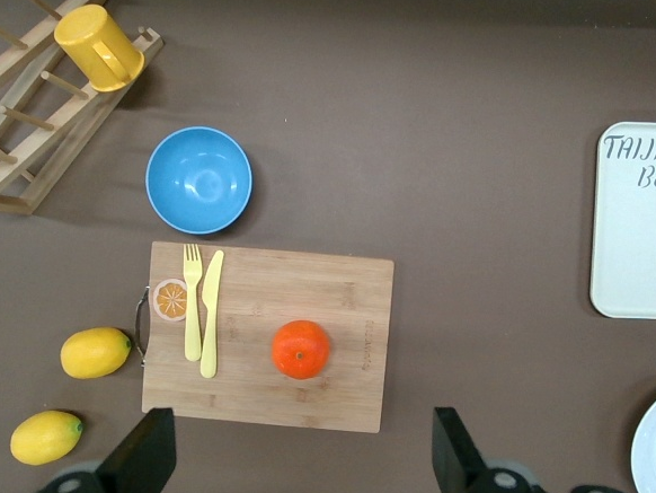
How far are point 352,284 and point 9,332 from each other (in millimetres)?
481

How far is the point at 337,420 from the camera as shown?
58.6 cm

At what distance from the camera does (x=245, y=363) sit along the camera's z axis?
0.590 meters

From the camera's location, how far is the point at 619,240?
1.914ft

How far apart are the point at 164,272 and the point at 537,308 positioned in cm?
50.9

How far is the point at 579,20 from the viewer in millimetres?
587

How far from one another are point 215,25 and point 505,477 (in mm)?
641

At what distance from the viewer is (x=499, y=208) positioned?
59.2 cm

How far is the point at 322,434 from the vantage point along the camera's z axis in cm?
59.6

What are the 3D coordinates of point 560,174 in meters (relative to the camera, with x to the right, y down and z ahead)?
(0.317, -0.098, 0.589)

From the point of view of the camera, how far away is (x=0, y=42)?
60.5cm

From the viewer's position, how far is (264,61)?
0.597 metres

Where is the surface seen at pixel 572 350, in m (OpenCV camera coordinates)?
(0.334, 0.142, 0.589)

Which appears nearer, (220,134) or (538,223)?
(220,134)

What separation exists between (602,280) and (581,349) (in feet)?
0.322

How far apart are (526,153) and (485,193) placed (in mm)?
78

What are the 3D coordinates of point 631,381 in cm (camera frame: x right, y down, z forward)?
(41.7, 18.6, 58.8)

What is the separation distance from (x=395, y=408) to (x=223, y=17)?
1.917ft

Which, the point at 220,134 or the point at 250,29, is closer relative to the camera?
the point at 220,134

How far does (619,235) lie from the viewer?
0.583 meters
